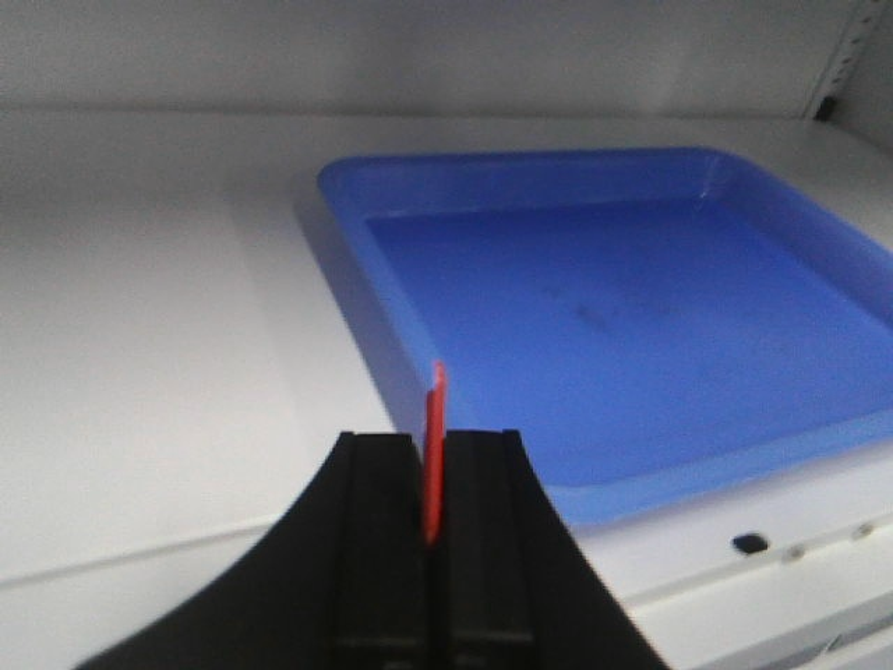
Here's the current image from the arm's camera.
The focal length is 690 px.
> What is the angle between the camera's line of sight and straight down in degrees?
52
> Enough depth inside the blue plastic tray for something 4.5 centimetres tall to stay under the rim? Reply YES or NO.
NO
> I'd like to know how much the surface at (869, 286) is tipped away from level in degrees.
74
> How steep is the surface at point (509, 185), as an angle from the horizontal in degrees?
69
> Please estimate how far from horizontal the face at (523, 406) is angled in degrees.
0
